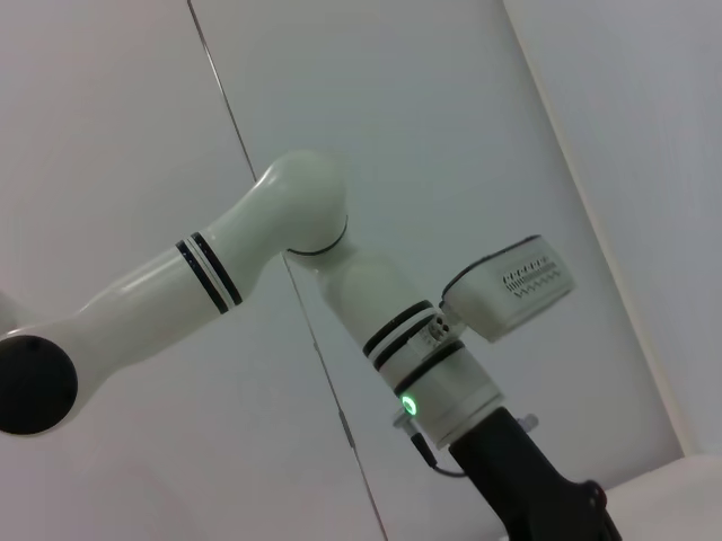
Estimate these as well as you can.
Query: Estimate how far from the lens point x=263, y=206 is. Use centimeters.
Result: about 49.0 centimeters
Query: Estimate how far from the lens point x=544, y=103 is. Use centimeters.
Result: about 96.9 centimeters
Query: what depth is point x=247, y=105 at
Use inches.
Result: about 36.0 inches
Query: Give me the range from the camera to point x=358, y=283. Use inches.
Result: about 20.7 inches
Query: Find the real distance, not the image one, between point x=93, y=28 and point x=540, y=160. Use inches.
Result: about 24.6 inches
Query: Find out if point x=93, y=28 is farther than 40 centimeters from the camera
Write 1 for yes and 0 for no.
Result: 1
